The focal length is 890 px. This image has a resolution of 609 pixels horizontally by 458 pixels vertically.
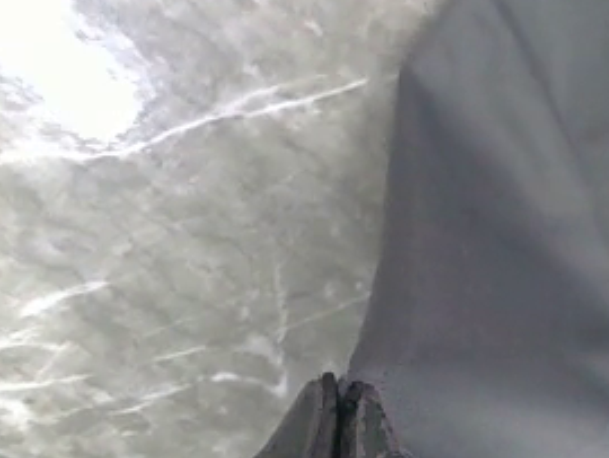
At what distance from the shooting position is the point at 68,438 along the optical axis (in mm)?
290

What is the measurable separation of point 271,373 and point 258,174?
0.066m

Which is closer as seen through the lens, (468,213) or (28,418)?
(468,213)

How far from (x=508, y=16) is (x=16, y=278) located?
16.3 cm

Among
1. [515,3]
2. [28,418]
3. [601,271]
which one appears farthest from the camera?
[28,418]

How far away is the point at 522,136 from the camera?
257mm

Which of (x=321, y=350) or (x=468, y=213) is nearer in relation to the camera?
(x=468, y=213)

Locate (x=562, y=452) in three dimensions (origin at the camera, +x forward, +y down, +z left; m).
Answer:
(0.273, 0.071, -0.083)

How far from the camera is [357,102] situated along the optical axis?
0.260m

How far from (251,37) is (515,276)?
0.344 feet

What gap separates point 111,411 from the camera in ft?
0.944

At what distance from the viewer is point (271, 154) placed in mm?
264

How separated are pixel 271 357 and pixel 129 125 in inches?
3.33

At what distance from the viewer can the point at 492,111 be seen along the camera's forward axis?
0.254 metres

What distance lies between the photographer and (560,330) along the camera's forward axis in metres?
0.269

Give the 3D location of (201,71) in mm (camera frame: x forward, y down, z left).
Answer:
(255, -44, 28)

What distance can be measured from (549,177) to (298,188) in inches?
2.95

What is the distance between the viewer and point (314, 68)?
25.6 cm

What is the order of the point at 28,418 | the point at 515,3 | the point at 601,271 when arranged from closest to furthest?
the point at 515,3 → the point at 601,271 → the point at 28,418

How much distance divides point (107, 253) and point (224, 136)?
5.1cm

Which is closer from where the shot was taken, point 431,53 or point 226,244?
point 431,53

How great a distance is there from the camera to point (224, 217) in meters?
0.269

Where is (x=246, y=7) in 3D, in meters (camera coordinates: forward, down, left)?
(0.250, -0.060, 0.015)
